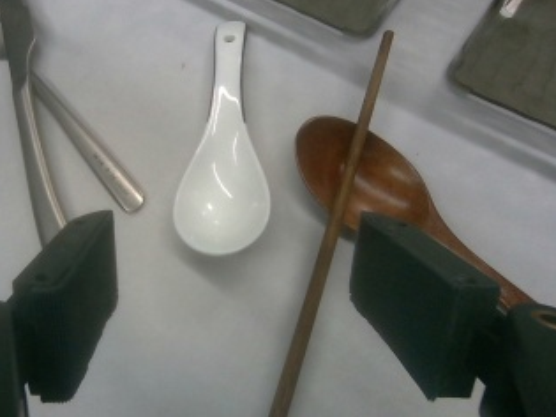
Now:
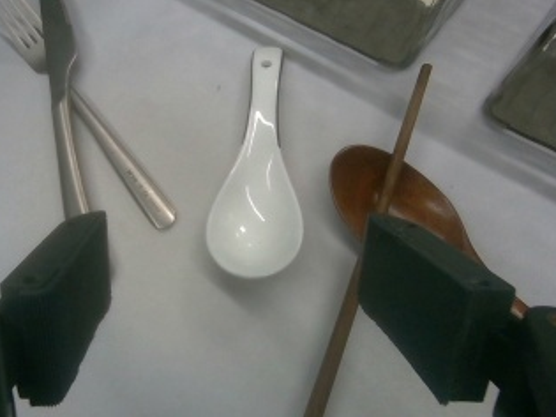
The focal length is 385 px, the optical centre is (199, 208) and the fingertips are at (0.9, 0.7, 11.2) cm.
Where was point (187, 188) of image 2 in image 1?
[155, 169]
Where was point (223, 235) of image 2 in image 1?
[190, 215]
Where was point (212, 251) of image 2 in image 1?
[181, 231]
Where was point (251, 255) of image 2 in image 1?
[219, 232]
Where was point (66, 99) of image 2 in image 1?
[27, 85]
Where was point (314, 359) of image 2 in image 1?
[286, 331]
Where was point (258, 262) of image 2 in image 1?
[226, 238]
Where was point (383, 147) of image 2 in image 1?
[348, 117]
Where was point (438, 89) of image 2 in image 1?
[402, 56]
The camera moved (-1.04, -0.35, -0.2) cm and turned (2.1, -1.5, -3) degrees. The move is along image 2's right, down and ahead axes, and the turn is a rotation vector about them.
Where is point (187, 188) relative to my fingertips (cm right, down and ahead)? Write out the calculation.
Same point in image 1: (155, 169)
Lens distortion: small
Without the rotation = (155, 169) rotated by (-2.1, 1.5, 3) degrees = (167, 181)
Shift in x = 167 - 187 = -20 px
Pixels from centre = 167 - 199 = -32 px
Depth = (focal length * move right - pixels from centre * move ahead) / shift = (385 * (-1.04) - (-32) * (-0.2)) / (-20) = (-400.4 - 6.4) / (-20) = -406.8 / (-20) = 20.3 cm
Right of the camera = (x - centre x) * depth / focal length = (187 - 199) * 20.3 / 385 = -0.6 cm
Down from the camera = (y - centre y) * depth / focal length = (188 - 208) * 20.3 / 385 = -1.1 cm
From the fingertips = (right, down, depth) - fingertips = (-0.6, -1.1, 20.3) - (0.9, 0.7, 11.2) = (-1.5, -1.8, 9.1) cm
Would the fingertips close on that exact spot? no
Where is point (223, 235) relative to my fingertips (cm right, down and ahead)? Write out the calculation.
Same point in image 1: (190, 215)
Lens distortion: small
Without the rotation = (190, 215) rotated by (-2.1, 1.5, 3) degrees = (199, 229)
Shift in x = 199 - 223 = -24 px
Pixels from centre = 199 - 199 = 0 px
Depth = (focal length * move right - pixels from centre * move ahead) / shift = (385 * (-1.04) - 0 * (-0.2)) / (-24) = (-400.4 - 0) / (-24) = -400.4 / (-24) = 16.7 cm
Right of the camera = (x - centre x) * depth / focal length = (223 - 199) * 16.7 / 385 = 1.0 cm
Down from the camera = (y - centre y) * depth / focal length = (235 - 208) * 16.7 / 385 = 1.2 cm
From the fingertips = (right, down, depth) - fingertips = (1.0, 1.2, 16.7) - (0.9, 0.7, 11.2) = (0.1, 0.5, 5.5) cm
Would the fingertips close on that exact spot? no
